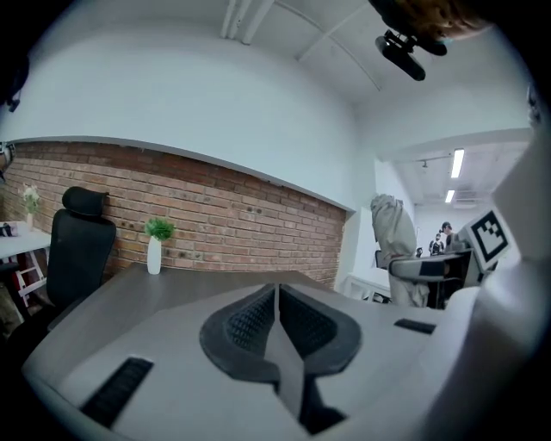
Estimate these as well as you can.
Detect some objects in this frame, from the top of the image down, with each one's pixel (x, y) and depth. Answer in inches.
green plant: [161, 229], 21.0 in
white desk: [375, 280], 38.7 in

